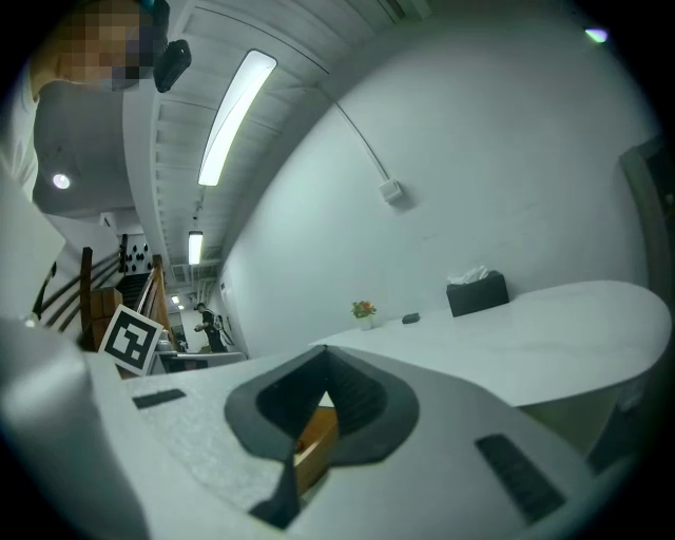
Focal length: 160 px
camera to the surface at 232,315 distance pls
Around 2.66 m.
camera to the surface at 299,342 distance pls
Around 1.30 m.
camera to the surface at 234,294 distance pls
Around 2.39 m.
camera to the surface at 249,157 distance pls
Around 1.36 m.
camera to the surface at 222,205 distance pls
Around 1.83 m.
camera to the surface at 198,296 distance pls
Around 3.68 m.
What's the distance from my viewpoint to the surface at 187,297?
It's about 3.49 m away.
